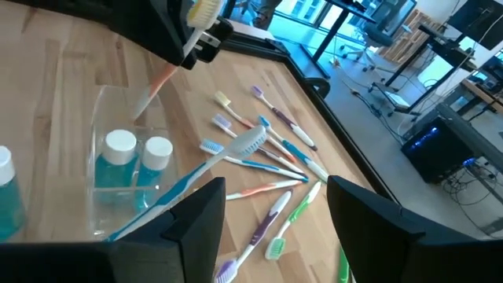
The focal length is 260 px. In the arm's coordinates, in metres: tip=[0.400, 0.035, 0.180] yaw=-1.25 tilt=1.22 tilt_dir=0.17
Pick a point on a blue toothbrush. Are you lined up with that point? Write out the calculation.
Blue toothbrush: pixel (206, 164)
Spot straight below the gripper: below the image
Gap right in the image ≈ -0.023 m
Gap up in the image ≈ 0.070 m
Image right, in the arm's axes = (cos(yaw), sin(yaw)) = (cos(-1.25), sin(-1.25)) = (0.315, -0.949)
Image up, in the arm's axes = (-sin(yaw), cos(yaw)) = (0.949, 0.315)
Move = gap right · image right + gap up · image up = -0.023 · (0.315, -0.949) + 0.070 · (0.949, 0.315) = (0.059, 0.044) m
New position = tip + move = (0.400, 0.035) + (0.059, 0.044) = (0.459, 0.079) m
Length of the move = √(0.059² + 0.044²) = 0.074 m
Lined up (within 0.02 m)? 0.074 ≥ 0.02, so no
